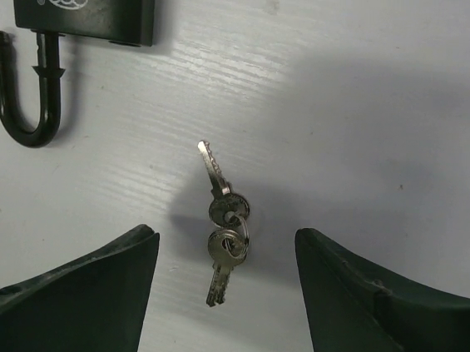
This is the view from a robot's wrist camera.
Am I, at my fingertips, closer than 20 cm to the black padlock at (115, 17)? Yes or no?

yes

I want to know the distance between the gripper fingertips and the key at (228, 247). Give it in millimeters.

16

